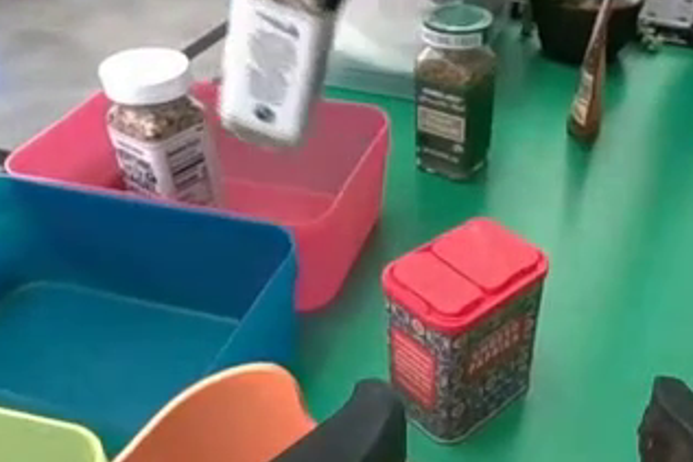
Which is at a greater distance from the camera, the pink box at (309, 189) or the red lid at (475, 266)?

The pink box.

